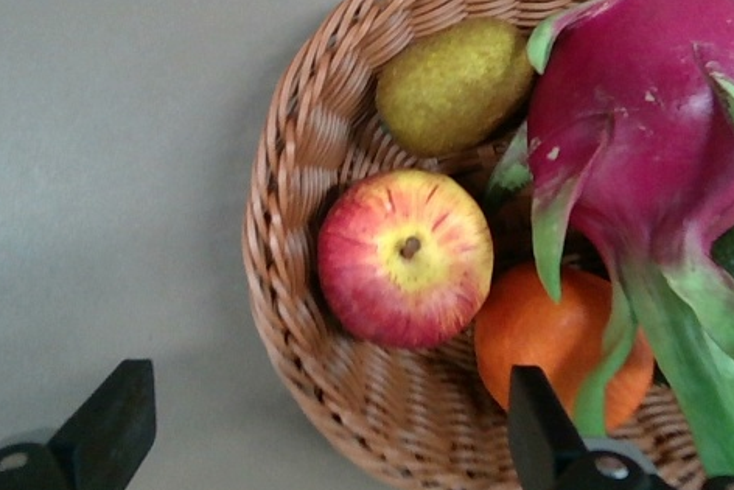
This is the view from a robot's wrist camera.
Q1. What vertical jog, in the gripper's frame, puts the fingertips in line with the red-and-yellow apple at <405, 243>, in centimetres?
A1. 3.0 cm up.

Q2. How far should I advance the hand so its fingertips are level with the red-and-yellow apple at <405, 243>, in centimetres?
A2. About 6.5 cm.

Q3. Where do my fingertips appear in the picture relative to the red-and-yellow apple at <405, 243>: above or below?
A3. Below.

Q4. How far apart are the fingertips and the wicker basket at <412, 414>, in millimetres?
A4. About 102 mm.

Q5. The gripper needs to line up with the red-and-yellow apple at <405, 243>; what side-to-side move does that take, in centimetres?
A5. 2.3 cm to the right.

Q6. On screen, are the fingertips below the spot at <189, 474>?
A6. No.

